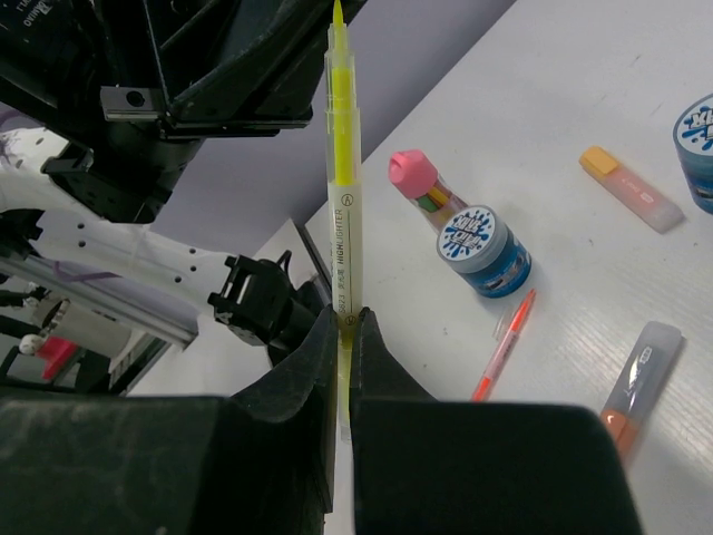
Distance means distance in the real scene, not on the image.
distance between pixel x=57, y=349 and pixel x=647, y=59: 149.0 centimeters
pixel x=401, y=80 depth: 73.9 centimeters
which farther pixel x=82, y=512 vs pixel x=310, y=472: pixel x=310, y=472
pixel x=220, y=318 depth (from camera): 48.0 centimeters
